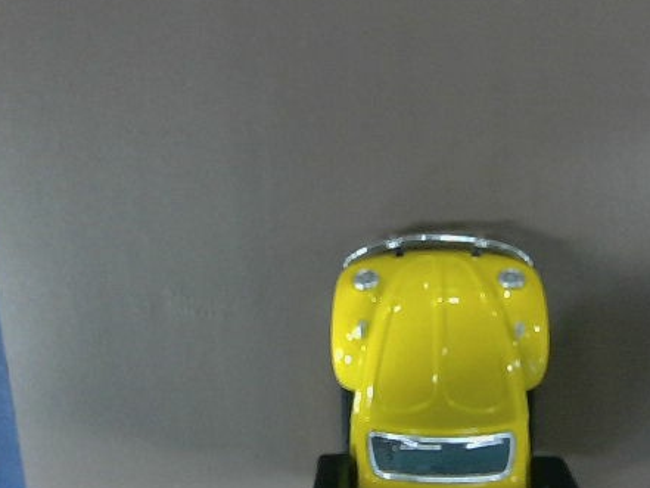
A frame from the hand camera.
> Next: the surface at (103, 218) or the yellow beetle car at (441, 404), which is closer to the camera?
That's the yellow beetle car at (441, 404).
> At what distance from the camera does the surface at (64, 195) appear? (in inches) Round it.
Approximately 7 inches.
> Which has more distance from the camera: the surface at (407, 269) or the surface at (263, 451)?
The surface at (263, 451).
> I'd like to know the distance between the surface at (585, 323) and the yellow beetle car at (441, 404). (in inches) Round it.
Roughly 2 inches.
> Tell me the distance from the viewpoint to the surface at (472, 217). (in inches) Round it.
6 inches from the camera.
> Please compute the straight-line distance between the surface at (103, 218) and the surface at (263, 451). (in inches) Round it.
Looks like 3 inches.
